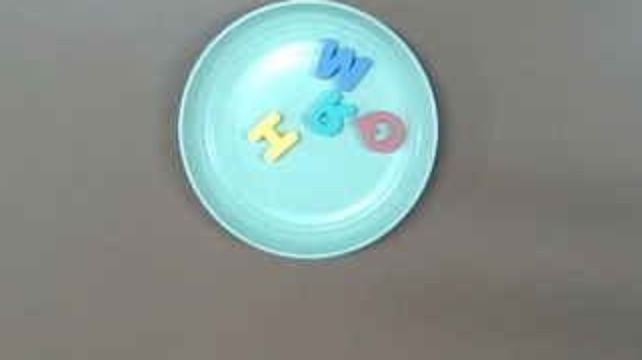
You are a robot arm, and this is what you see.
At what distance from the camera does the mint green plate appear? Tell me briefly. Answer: That's 24.7 inches.
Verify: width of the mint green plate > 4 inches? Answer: yes
